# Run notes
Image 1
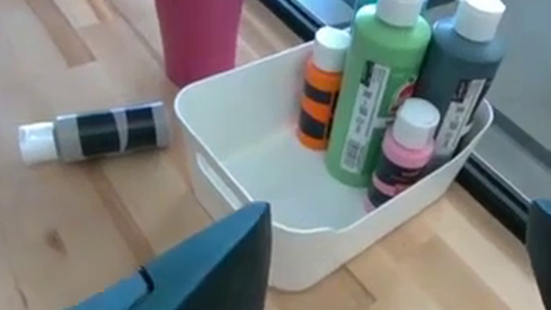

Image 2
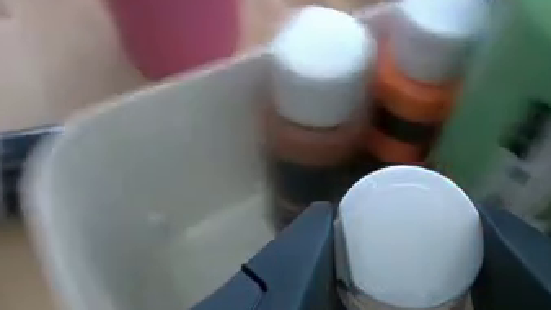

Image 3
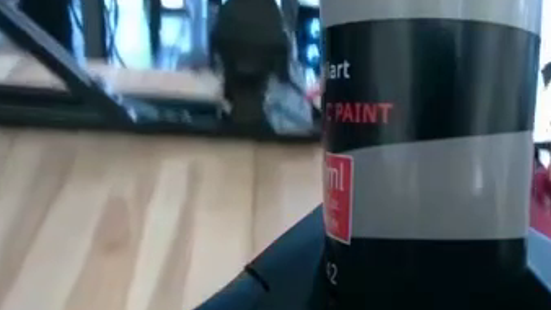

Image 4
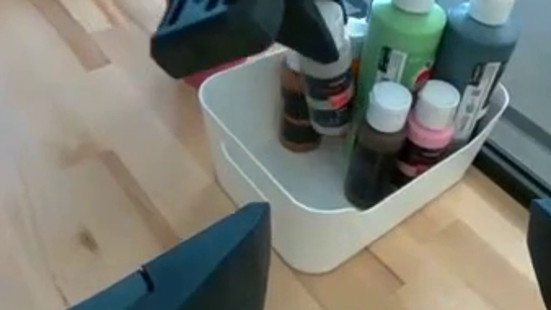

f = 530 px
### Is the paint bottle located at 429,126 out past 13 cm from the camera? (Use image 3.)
no

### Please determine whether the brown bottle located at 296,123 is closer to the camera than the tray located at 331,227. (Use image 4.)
no

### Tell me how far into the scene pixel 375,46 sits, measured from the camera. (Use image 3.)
That's 6.9 cm.

